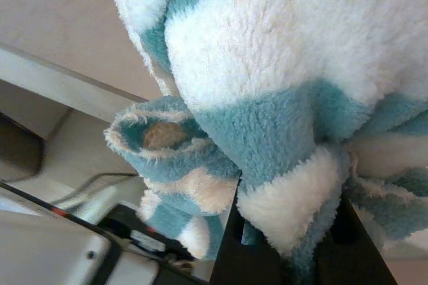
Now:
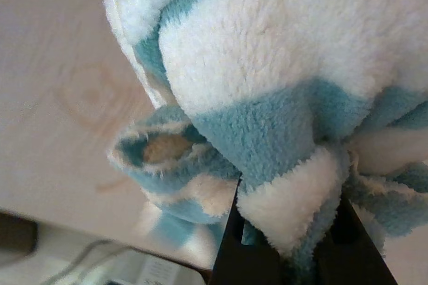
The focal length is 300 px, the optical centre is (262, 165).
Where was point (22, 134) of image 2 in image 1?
[83, 3]
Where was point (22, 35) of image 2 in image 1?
out of view
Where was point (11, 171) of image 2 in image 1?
[70, 35]
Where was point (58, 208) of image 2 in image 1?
[114, 74]
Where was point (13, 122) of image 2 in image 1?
out of view
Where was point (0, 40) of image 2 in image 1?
out of view
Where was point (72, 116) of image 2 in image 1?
out of view
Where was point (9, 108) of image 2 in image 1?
out of view
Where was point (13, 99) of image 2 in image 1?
out of view
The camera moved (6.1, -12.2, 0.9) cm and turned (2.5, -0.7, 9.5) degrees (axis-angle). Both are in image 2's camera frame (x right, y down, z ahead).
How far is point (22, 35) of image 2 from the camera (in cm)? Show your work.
Same point in image 1: out of view, so can't triangulate
Depth by eye ≈ 47.9 cm
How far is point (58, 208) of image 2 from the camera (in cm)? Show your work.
Same point in image 1: (114, 74)
Lens distortion: small
With the camera's turn undone = (114, 74) rotated by (-2.5, 0.7, -9.5) degrees = (108, 113)
Parallax in y = 113 - 208 = -95 px
Pixels from centre = 113 - 165 = -52 px
Depth = (focal length · move down - pixels from centre · move ahead) / parallax = (300 · (-12.2) - (-52) · 0.9) / (-95) = (-3660 - (-46.8)) / (-95) = -3613.2 / (-95) = 38.0 cm
